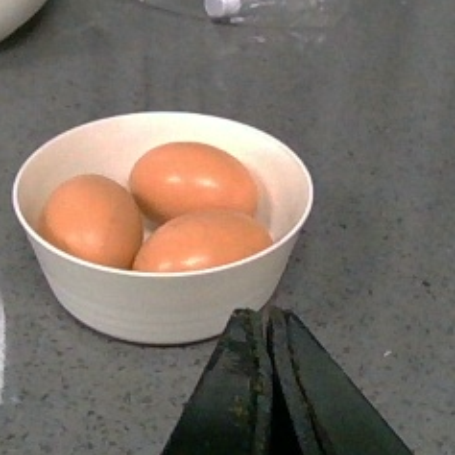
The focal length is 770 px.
[request] To move the egg located at [89, 217] farther from the frame's centre, would a right or left pan of the camera help?
[reply] Right
[request] Hit the egg located at [89, 217] sideways toward the nearest side edge of the frame. Which way is that, left or right?
[reply] Left
